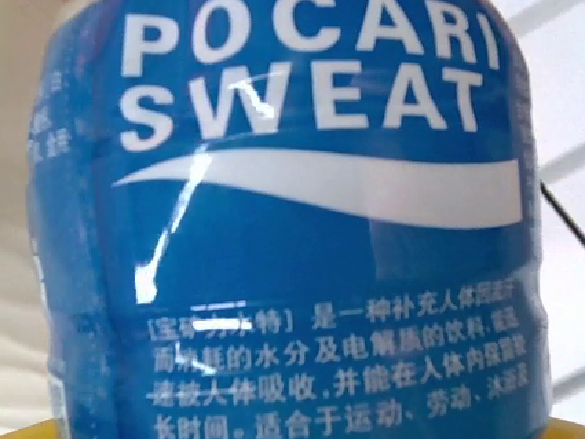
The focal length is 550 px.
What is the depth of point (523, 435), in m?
0.066
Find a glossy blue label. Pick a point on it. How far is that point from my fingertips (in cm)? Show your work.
Where the fingertips would meet: pixel (311, 434), depth ≈ 9.3 cm
Glossy blue label: pixel (282, 207), depth ≈ 5.7 cm
Ahead = object depth − fingertip depth = 5.7 − 9.3 = -3.6 cm
Right of the fingertips ≈ -0.4 cm
Down from the fingertips ≈ -3.7 cm
Distance = √(ahead² + right² + down²) = √((-3.6)² + (-0.4)² + (-3.7)²) = 5.2 cm
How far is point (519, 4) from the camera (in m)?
0.353
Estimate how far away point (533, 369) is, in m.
0.069
